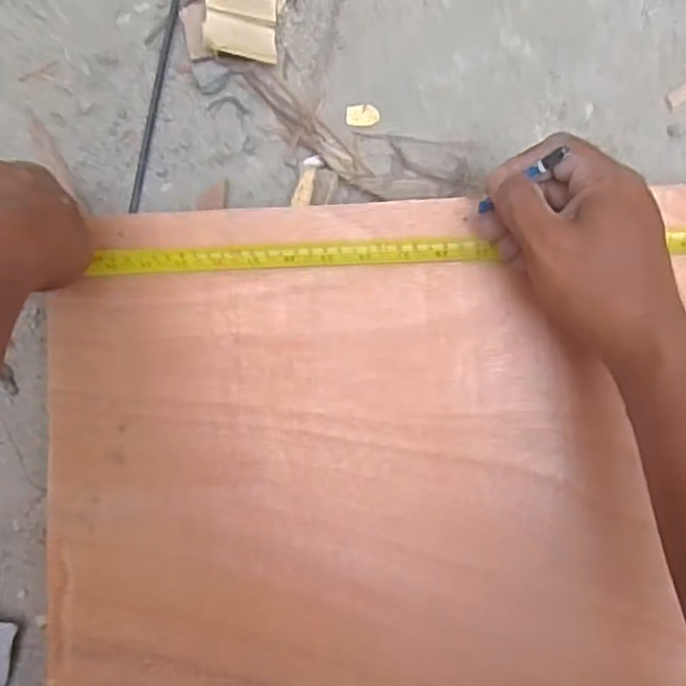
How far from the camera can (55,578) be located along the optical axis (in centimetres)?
47.0

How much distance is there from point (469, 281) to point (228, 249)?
6.51 inches

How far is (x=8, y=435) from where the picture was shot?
523mm

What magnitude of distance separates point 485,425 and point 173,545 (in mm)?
227

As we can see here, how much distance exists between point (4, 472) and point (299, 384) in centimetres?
24.8

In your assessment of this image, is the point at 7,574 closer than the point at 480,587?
No

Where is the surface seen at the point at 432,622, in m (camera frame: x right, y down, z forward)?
(0.058, 0.182, 0.443)

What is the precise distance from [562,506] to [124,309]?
0.320 m

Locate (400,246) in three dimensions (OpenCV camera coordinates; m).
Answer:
(0.038, -0.064, 0.467)

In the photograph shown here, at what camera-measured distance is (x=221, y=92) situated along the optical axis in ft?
1.715

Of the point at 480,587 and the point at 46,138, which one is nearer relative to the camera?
the point at 480,587

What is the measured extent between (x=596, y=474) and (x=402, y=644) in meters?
0.166

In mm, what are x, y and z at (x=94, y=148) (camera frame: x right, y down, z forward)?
(-190, -148, 530)

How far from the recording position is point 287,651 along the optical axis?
450 mm

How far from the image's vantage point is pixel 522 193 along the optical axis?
0.392 metres

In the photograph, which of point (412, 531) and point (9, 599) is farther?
point (9, 599)

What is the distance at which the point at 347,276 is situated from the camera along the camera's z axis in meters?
0.468

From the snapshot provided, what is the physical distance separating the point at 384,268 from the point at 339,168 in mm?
97

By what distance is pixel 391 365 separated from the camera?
46.1 cm

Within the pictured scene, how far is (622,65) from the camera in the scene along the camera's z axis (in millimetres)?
508

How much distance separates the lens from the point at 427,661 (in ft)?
1.451
